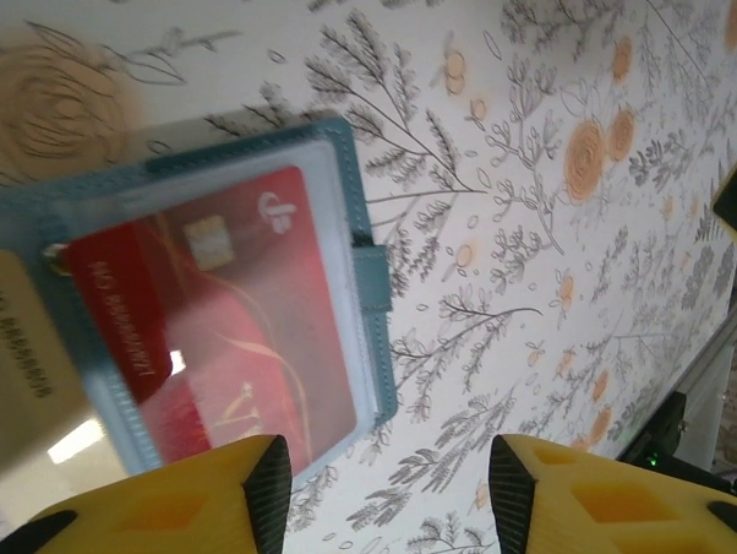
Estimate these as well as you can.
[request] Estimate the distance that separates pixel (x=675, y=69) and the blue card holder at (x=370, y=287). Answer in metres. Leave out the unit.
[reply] 0.264
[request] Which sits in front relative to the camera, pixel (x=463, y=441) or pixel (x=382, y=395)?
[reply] pixel (x=382, y=395)
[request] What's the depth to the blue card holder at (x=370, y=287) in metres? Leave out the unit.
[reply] 0.143
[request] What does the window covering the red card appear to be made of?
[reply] The window appears to be made of clear, glossy plastic.
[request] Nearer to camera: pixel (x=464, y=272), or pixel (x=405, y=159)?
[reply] pixel (x=405, y=159)
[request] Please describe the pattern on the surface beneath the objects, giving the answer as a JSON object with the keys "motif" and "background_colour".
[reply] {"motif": "line-drawn leafy sprigs and orange flowers", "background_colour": "white"}
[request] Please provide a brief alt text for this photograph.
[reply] Gripper above a card holder on floral fabric
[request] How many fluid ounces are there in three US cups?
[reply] There are 24 US fluid ounces in three US cups.
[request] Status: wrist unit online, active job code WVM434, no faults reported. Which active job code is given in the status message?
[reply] The active job code is WVM434.
